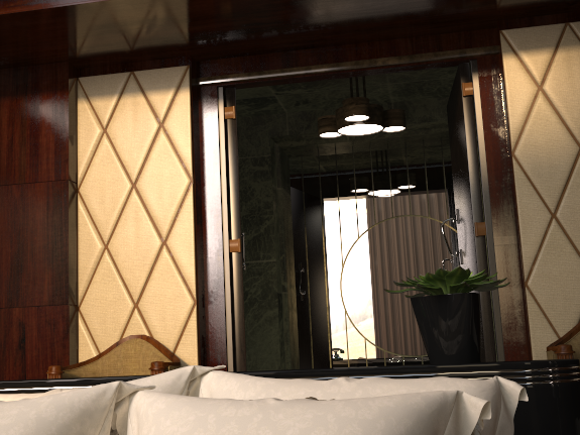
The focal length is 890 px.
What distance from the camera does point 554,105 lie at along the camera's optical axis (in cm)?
409

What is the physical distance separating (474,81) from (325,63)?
2.38 feet

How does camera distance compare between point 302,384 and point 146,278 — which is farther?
point 146,278

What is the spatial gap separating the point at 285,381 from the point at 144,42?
2.89 m

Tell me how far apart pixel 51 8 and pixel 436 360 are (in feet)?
8.42

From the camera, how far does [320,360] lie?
6.01 m

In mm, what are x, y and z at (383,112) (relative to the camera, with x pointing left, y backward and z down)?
(-537, -5160, -604)

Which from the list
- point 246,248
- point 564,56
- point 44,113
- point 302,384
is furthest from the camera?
point 246,248

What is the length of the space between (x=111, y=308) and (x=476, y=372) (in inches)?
109

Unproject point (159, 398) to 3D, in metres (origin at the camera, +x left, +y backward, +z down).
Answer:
(0.19, -1.31, 0.26)

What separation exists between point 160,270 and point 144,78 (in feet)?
3.20

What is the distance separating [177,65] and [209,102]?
25 cm

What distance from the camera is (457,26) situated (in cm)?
427

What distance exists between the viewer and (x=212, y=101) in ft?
14.8

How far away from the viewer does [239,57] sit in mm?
4514

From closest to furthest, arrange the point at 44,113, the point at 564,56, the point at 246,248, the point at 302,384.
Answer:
1. the point at 302,384
2. the point at 564,56
3. the point at 44,113
4. the point at 246,248

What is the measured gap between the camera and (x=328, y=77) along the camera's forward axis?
176 inches

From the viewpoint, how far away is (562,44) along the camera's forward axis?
4.12 metres

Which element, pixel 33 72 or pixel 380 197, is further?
pixel 380 197

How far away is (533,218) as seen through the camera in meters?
4.04

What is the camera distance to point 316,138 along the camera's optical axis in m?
6.02

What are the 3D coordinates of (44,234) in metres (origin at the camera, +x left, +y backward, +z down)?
(1.19, -4.31, 0.08)

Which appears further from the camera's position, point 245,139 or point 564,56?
point 245,139
